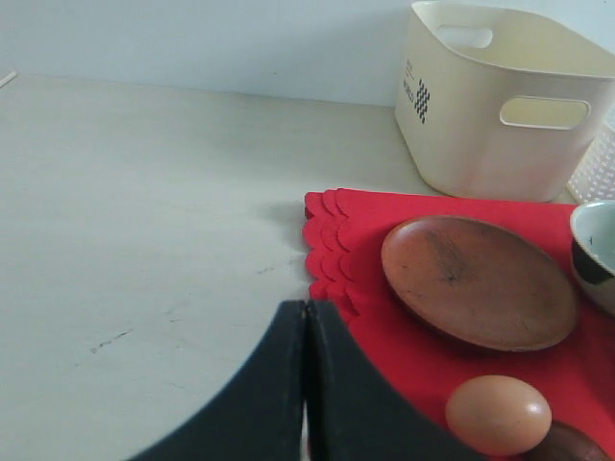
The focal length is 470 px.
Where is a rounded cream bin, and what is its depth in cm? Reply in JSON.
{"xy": [506, 93], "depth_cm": 40.7}
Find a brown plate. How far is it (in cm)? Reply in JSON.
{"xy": [483, 285], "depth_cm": 37.1}
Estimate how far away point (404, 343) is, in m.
0.32
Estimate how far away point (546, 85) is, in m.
0.40
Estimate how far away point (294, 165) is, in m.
0.51
